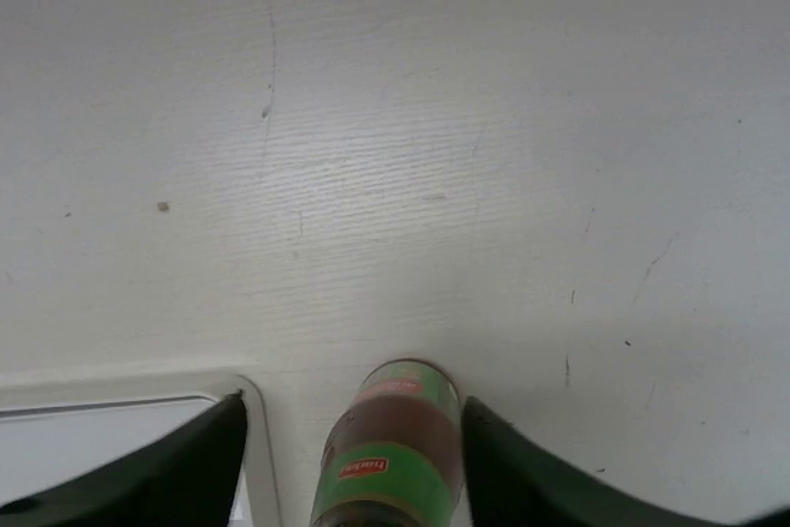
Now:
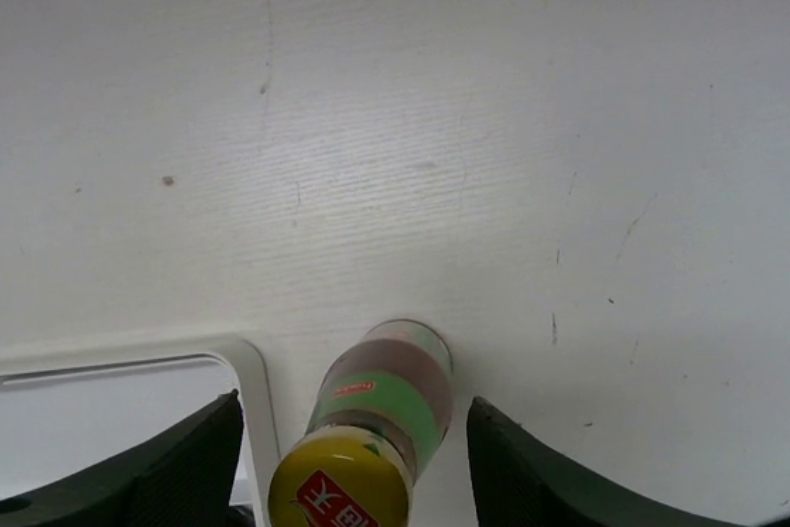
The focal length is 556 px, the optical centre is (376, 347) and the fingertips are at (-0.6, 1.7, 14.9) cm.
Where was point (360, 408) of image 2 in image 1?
[373, 498]
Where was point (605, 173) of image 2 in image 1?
[624, 210]
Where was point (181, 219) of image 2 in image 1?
[176, 248]
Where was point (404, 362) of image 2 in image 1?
[416, 426]
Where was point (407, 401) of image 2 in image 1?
[421, 481]
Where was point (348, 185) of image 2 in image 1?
[353, 216]
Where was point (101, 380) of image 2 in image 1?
[91, 416]
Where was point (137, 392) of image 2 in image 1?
[129, 428]
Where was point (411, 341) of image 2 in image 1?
[421, 394]
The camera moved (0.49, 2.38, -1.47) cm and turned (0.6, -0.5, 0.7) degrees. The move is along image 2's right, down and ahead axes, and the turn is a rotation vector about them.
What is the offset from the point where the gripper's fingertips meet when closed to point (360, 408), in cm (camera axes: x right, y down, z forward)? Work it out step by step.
Same point in image 1: (373, 498)
Lens distortion: small
Corrected for the turn = (373, 498) rotated by (-0.6, 0.5, -0.7) degrees = (380, 504)
Shift in y = 504 − 408 = 96 px
Pixels from centre = 504 − 347 = 157 px
Depth = (focal length × move down − pixels from centre × move ahead) / shift = (556 × 2.38 − 157 × (-1.47)) / 96 = (1323.28 − (-230.79)) / 96 = 1554.07 / 96 = 16.2 cm
Right of the camera = (x − centre x) × depth / focal length = (360 − 376) × 16.2 / 556 = -0.5 cm
Down from the camera = (y − centre y) × depth / focal length = (408 − 347) × 16.2 / 556 = 1.8 cm
From the fingertips = (right, down, depth) − fingertips = (-0.5, 1.8, 16.2) − (-0.6, 1.7, 14.9) = (0.1, 0.1, 1.3) cm
Is that point where the fingertips would close? maybe
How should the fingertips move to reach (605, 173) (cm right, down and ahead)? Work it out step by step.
Same point in image 1: (624, 210)
Lens distortion: small
Corrected for the turn = (624, 210) rotated by (-0.6, 0.5, -0.7) degrees = (628, 213)
Shift in y = 213 − 173 = 40 px
Pixels from centre = 213 − 347 = -134 px
Depth = (focal length × move down − pixels from centre × move ahead) / shift = (556 × 2.38 − (-134) × (-1.47)) / 40 = (1323.28 − 196.98) / 40 = 1126.3 / 40 = 28.2 cm
Right of the camera ≈ 11.8 cm
Down from the camera ≈ -9.0 cm
From the fingertips = (right, down, depth) − fingertips = (11.8, -9.0, 28.2) − (-0.6, 1.7, 14.9) = (12.4, -10.7, 13.3) cm
Is that point where the fingertips would close? no
